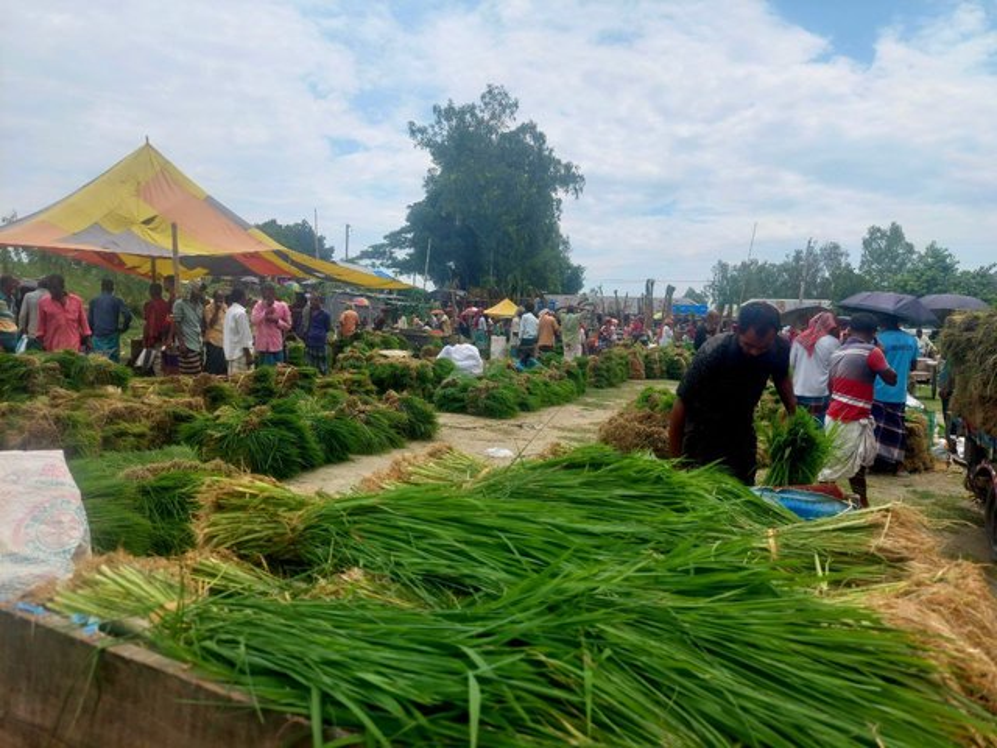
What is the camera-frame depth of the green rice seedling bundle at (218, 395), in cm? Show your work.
Edges: (203, 401), (235, 390)
Real span parallel to the image plane ≈ 33.6 cm
Span in the image = √((235 - 203)² + (401 - 390)²) = 34 px
Focal length ≈ 710 px
Depth = focal length × real span / span in the image = 710 × 33.6 / 34 = 701.6 cm
